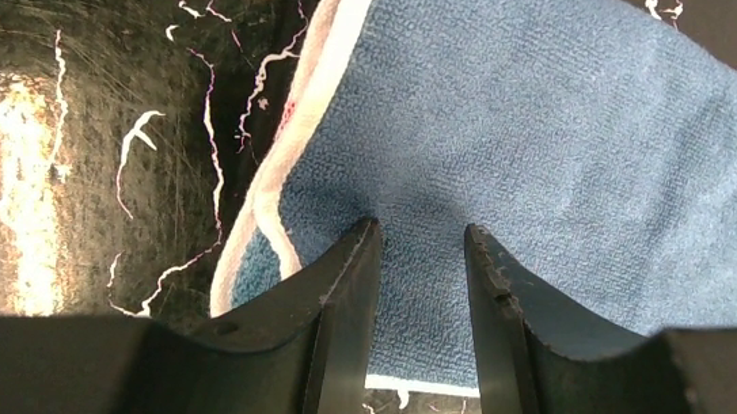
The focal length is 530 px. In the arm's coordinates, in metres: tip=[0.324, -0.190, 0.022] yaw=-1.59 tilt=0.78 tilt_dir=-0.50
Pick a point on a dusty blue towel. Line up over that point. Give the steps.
Dusty blue towel: at (474, 86)
Where the gripper would land: (420, 240)
Offset right in the image ≈ 0.013 m
Offset up in the image ≈ 0.043 m
Image right, in the arm's axes = (cos(yaw), sin(yaw)) = (cos(-1.59), sin(-1.59)) = (-0.019, -1.000)
Image up, in the arm's axes = (-sin(yaw), cos(yaw)) = (1.000, -0.019)
Move = offset right × image right + offset up × image up = 0.013 × (-0.019, -1.000) + 0.043 × (1.000, -0.019) = (0.043, -0.014) m
Goal = tip + move = (0.324, -0.190) + (0.043, -0.014) = (0.367, -0.204) m
Length of the move = √(0.043² + (-0.014)²) = 0.045 m
Already lined up (within 0.02 m)? 0.045 ≥ 0.02, so no
